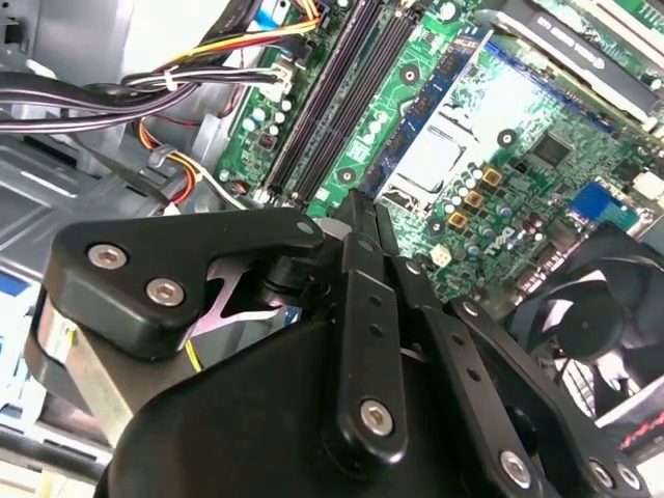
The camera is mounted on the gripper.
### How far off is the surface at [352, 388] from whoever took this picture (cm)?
around 6.8 cm

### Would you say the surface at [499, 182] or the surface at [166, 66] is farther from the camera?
the surface at [499, 182]

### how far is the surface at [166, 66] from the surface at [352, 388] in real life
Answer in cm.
around 19.6 cm

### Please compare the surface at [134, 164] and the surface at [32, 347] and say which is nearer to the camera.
the surface at [32, 347]

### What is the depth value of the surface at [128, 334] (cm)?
around 7.0 cm

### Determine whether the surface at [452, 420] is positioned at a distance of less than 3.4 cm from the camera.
no

